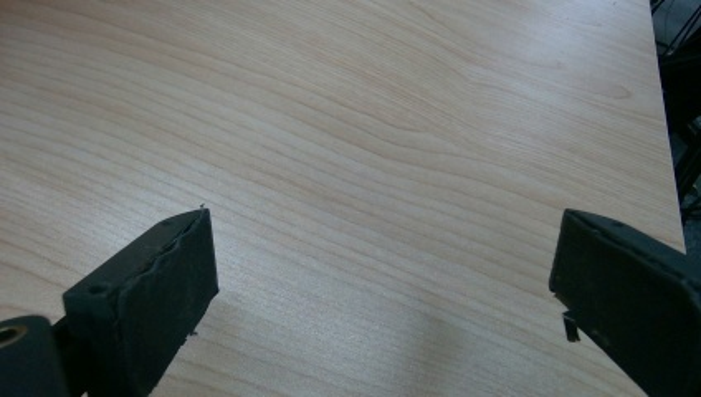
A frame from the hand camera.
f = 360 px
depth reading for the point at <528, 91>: 19.9 centimetres
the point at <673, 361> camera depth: 6.2 centimetres
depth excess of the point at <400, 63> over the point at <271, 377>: 8.1 centimetres
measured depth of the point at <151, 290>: 6.5 centimetres
